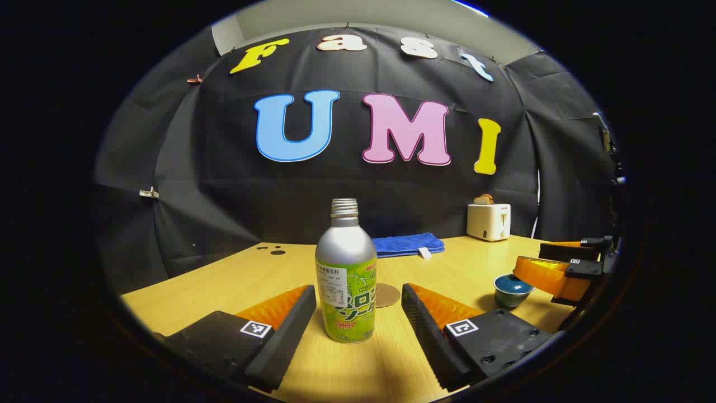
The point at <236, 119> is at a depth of 0.520 m.
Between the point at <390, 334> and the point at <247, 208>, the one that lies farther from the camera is the point at <247, 208>.
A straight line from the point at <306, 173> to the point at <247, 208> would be 0.291 m long.
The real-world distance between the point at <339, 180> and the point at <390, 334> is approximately 0.548 m.
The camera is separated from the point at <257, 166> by 0.577 m.
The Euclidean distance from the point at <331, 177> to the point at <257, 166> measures 0.291 m.
